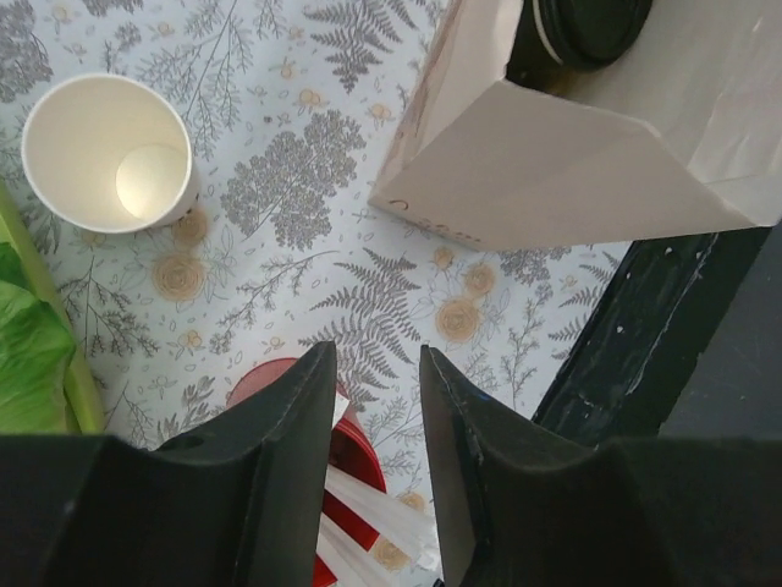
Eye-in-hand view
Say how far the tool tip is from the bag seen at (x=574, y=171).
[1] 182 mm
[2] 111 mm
2
